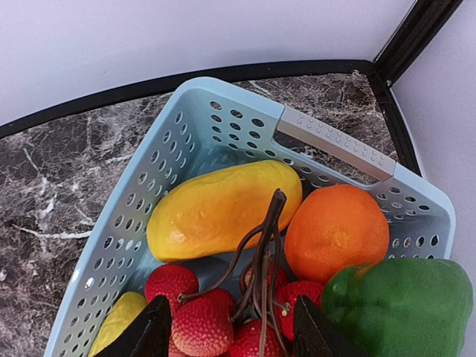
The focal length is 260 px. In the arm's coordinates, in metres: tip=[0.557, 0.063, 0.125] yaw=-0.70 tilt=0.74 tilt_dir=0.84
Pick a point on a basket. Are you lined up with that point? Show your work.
Basket: pixel (216, 126)
Going straight down, the gripper lands at: (229, 282)
Offset right in the picture ≈ -0.010 m
Offset up in the picture ≈ 0.114 m
Picture right, in the arm's axes = (cos(yaw), sin(yaw)) = (cos(-0.70), sin(-0.70)) = (0.765, -0.644)
Picture up, in the arm's axes = (-sin(yaw), cos(yaw)) = (0.644, 0.765)
Move = offset right * picture right + offset up * picture up = -0.010 * (0.765, -0.644) + 0.114 * (0.644, 0.765) = (0.066, 0.094) m
Goal = tip + move = (0.557, 0.063) + (0.066, 0.094) = (0.623, 0.157) m
Length of the move = sqrt(0.066^2 + 0.094^2) = 0.115 m
Lined up (within 0.02 m)? 0.115 >= 0.02, so no
